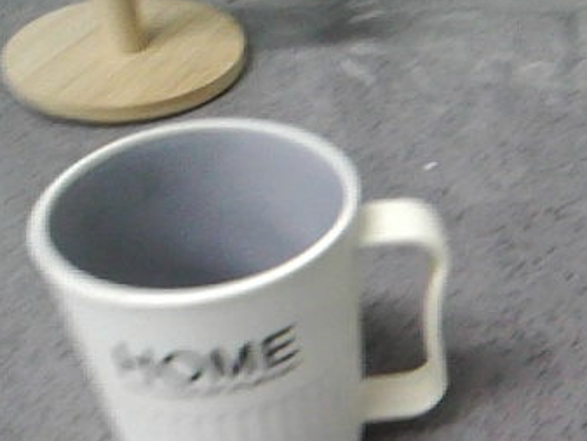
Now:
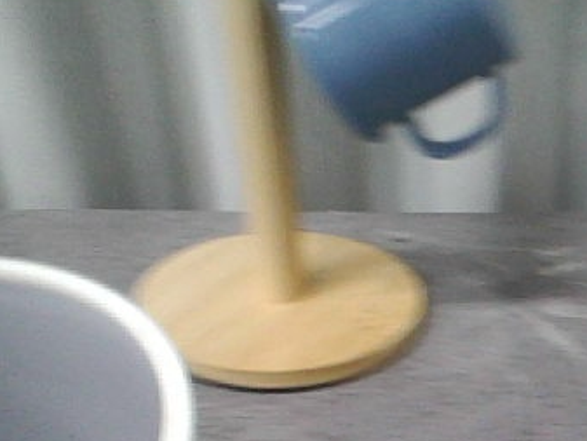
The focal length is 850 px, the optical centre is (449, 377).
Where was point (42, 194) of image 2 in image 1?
out of view
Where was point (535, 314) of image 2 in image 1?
[339, 53]
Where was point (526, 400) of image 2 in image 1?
[325, 117]
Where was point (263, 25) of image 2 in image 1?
out of view
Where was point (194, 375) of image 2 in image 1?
[58, 116]
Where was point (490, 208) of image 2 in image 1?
out of view
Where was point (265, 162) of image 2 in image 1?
out of view
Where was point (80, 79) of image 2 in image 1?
out of view
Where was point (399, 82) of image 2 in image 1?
out of view
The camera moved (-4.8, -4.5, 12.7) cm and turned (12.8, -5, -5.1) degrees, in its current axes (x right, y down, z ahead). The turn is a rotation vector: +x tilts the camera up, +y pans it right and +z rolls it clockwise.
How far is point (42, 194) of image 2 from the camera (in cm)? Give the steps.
Match in image 1: out of view, so can't triangulate
Depth: about 51.5 cm
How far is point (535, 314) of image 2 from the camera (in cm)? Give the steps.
Match in image 1: (339, 53)
Lens distortion: small
With the camera's turn undone = (339, 53) rotated by (-12.8, 5, 5.1) degrees = (437, 253)
Parallax in x = 437 - 535 = -98 px
Pixels from centre = 437 - 449 = -12 px
Depth = (focal length * move right - pixels from centre * move ahead) / parallax = (850 * (-4.8) - (-12) * 12.7) / (-98) = (-4080 - (-152.4)) / (-98) = -3927.6 / (-98) = 40.1 cm
